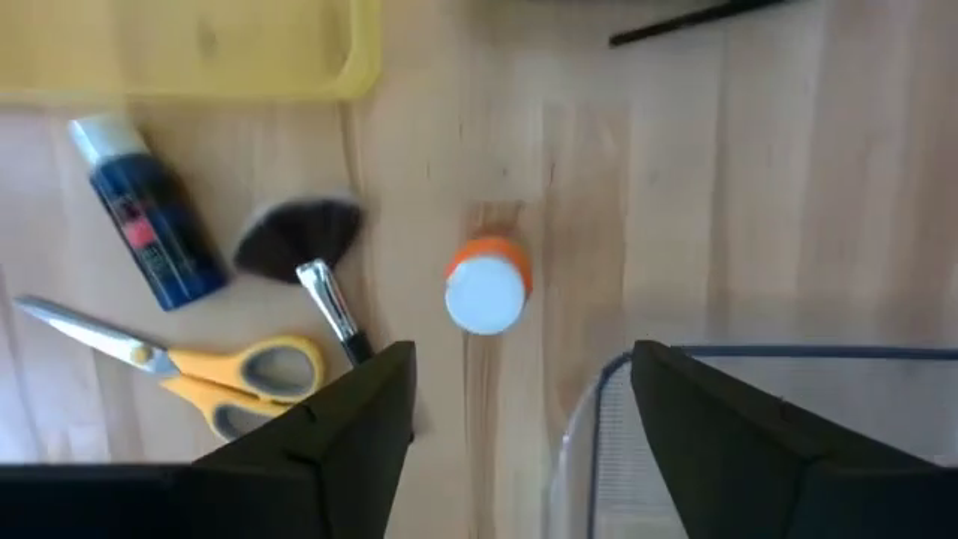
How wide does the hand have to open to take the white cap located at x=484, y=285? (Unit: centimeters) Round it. 3 cm
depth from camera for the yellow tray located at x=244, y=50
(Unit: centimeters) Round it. 24 cm
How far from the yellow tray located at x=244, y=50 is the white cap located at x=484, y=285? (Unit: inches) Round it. 7 in
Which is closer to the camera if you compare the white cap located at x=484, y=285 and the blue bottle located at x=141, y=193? the white cap
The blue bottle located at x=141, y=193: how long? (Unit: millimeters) 100 mm
